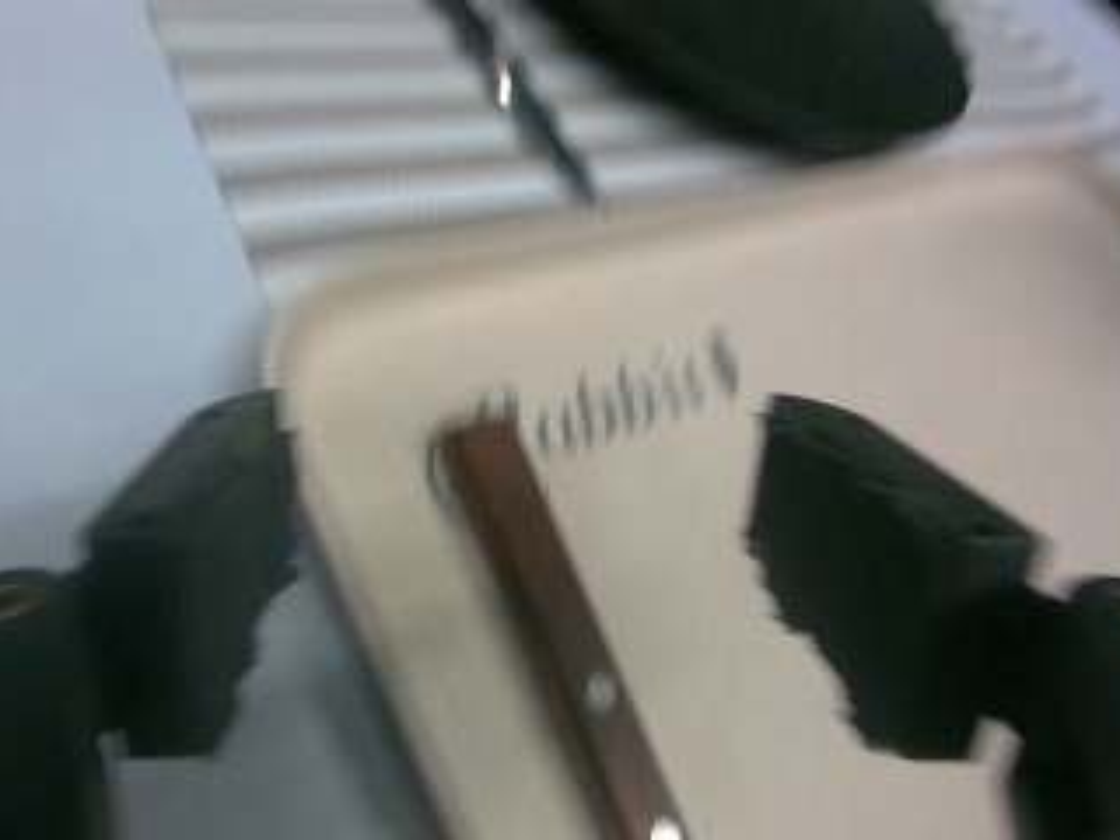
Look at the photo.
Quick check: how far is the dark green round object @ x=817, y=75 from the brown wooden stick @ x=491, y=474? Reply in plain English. 23.8 centimeters
